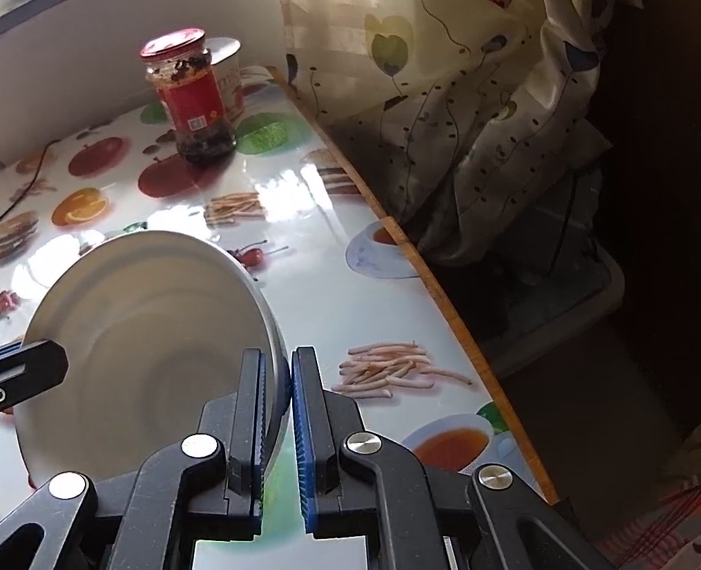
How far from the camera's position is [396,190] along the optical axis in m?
0.543

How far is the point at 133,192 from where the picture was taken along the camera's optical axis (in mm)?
395

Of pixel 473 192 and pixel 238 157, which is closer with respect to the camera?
pixel 238 157

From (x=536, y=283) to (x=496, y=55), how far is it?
1.189ft

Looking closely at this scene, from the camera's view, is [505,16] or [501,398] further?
[505,16]

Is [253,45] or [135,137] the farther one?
[253,45]

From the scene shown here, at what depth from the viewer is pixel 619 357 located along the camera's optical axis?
913 millimetres

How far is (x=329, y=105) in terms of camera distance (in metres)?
0.521

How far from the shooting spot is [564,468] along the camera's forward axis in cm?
77.4

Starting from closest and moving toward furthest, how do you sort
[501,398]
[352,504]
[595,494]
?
[352,504]
[501,398]
[595,494]

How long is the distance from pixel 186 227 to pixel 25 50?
427 millimetres

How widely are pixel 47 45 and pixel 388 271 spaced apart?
569 millimetres

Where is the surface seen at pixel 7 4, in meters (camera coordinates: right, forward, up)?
(-0.509, 0.383, 0.434)

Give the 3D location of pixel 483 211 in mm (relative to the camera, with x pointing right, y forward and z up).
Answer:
(168, 505, 88)

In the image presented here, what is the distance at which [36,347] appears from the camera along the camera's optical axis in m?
0.123

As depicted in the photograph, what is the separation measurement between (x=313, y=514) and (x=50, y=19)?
0.663m

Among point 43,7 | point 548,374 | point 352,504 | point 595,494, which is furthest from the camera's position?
point 548,374

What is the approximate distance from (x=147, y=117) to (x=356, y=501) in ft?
1.921

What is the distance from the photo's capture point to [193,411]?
148 millimetres

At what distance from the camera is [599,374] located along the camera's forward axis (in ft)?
2.936

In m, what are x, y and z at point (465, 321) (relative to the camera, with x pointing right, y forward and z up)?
(0.177, 0.630, -0.057)

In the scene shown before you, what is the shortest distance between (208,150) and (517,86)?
371mm

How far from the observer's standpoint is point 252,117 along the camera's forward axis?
1.527ft
